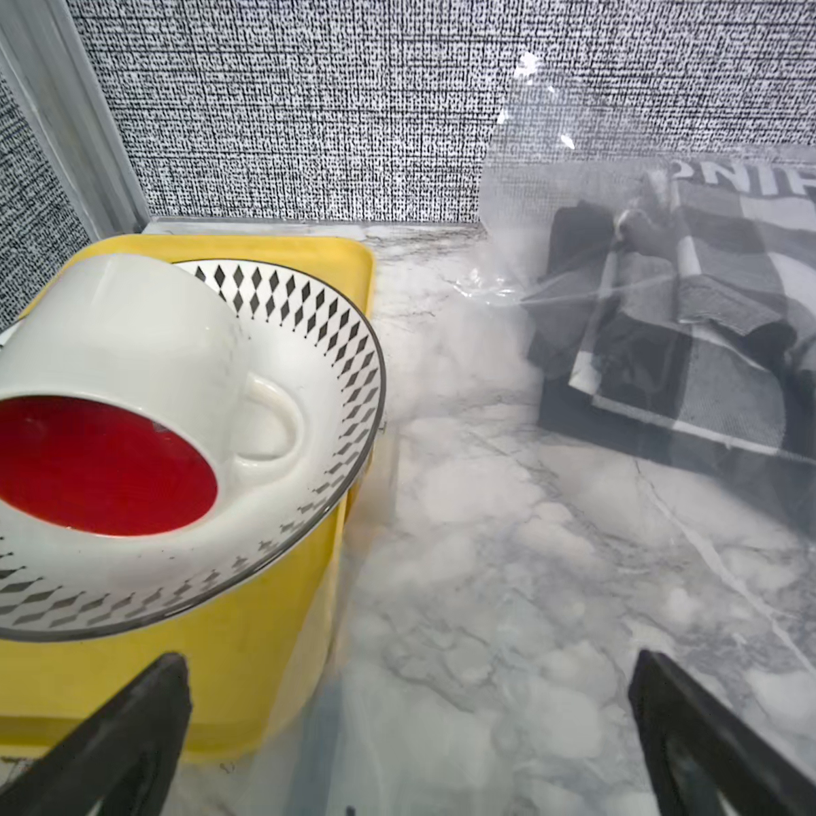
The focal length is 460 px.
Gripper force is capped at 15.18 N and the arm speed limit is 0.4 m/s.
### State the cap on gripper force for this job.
15.18 N

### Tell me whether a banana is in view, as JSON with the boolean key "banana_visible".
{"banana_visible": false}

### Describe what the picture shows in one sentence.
A white mug with a red interior lies on its side on a patterned plate over a yellow tray, with folded checkered fabric in a clear plastic bag to the right on a marble-look surface.

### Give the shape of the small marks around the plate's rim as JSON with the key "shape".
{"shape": "diamond"}

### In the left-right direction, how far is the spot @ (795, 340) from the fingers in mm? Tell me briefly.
170mm to the right, roughly.

